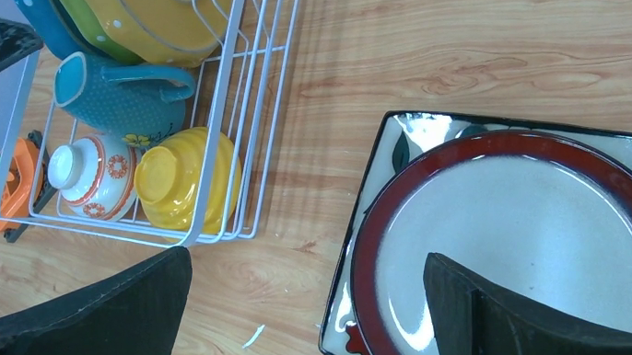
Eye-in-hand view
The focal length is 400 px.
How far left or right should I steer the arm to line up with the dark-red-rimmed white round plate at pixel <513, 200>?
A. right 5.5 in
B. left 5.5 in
A.
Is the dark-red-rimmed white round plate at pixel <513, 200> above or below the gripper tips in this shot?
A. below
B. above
B.
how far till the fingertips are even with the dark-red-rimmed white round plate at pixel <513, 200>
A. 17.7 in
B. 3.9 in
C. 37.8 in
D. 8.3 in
B.
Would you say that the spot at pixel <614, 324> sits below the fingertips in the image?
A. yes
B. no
A.
